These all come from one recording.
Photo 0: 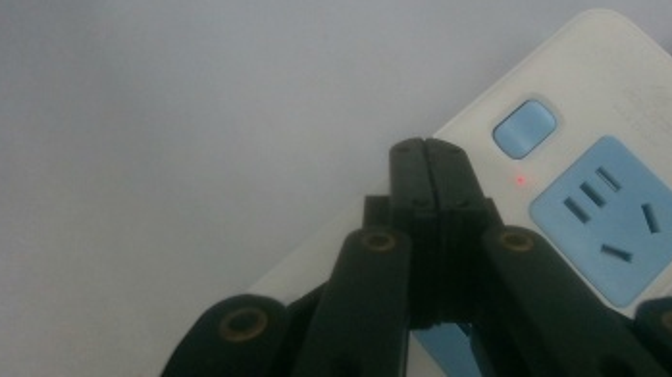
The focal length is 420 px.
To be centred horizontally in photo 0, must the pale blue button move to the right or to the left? Left.
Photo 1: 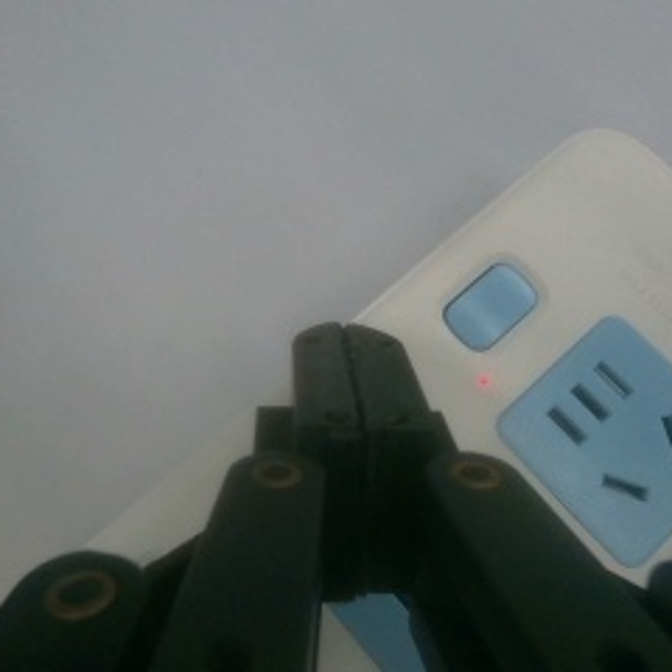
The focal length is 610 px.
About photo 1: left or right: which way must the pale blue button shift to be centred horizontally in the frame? Left.
